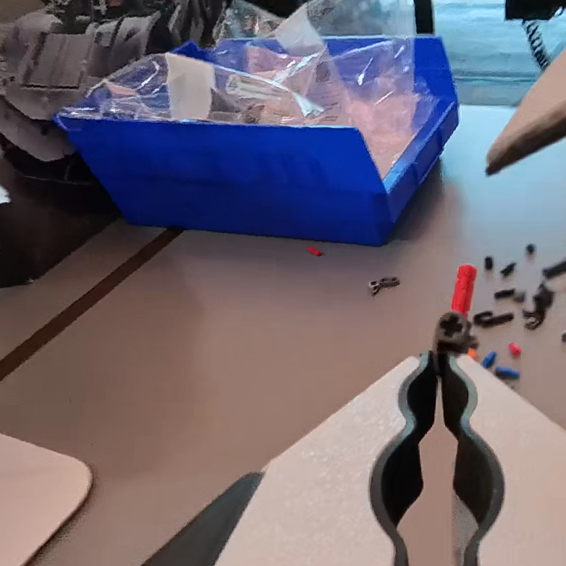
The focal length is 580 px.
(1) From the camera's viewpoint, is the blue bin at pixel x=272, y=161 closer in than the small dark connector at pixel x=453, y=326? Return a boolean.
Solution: false
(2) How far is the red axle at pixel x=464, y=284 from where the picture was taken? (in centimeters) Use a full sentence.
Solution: The camera sees the red axle at pixel x=464, y=284 at a depth of 14.6 centimeters.
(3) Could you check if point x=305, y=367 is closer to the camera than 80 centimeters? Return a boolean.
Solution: true
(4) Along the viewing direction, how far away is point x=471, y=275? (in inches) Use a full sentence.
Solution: In camera coordinates, point x=471, y=275 has a depth of 5.9 inches.
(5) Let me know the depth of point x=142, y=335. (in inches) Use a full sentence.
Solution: Point x=142, y=335 sits 19.1 inches from the camera.
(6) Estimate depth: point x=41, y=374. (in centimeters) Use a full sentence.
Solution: Point x=41, y=374 sits 47.3 centimeters from the camera.
